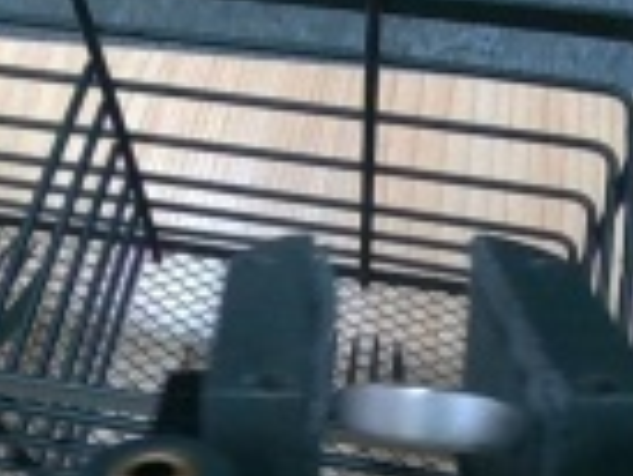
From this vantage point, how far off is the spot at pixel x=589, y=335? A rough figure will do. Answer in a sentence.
The z-distance from the camera to the spot at pixel x=589, y=335 is 9 cm.
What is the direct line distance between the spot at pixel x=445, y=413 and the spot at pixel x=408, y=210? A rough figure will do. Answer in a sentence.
The Euclidean distance from the spot at pixel x=445, y=413 to the spot at pixel x=408, y=210 measures 19 cm.
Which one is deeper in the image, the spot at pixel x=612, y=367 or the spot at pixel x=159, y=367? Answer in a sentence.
Of the spot at pixel x=159, y=367 and the spot at pixel x=612, y=367, the more distant from the viewpoint is the spot at pixel x=159, y=367.
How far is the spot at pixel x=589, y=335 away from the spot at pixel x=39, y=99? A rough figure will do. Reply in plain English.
Straight-line distance, the spot at pixel x=589, y=335 to the spot at pixel x=39, y=99: 27 cm.
